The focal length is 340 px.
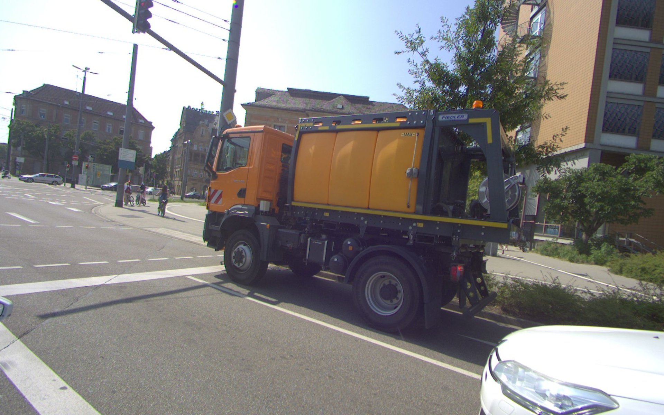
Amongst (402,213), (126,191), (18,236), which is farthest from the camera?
(126,191)

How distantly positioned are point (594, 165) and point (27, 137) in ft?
281

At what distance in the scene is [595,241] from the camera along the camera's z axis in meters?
22.7

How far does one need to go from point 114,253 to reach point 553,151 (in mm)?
9558

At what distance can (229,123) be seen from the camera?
39.4ft

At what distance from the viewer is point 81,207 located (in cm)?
1944

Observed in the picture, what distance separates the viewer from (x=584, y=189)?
68.5ft

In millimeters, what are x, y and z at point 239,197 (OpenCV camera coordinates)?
(-1829, -352, 6643)

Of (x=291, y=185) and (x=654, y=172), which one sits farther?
(x=654, y=172)

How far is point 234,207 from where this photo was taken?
6.73 m

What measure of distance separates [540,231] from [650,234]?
7450 millimetres

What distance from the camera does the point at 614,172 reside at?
2191 centimetres

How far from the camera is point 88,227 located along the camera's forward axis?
11960 mm

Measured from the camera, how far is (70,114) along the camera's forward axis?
74140 mm

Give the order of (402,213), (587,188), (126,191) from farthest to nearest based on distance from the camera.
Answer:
(126,191)
(587,188)
(402,213)

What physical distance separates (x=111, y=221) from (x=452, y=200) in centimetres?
1491

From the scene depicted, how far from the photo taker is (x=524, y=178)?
14.7 feet

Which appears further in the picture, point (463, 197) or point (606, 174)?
point (606, 174)

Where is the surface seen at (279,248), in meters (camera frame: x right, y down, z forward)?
(-0.99, 0.55, 6.25)

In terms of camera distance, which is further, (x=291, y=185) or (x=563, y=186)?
(x=563, y=186)

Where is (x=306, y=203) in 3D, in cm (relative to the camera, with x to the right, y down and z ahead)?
(-45, -21, 573)

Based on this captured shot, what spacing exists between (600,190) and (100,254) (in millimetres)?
24199

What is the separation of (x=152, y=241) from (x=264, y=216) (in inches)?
240
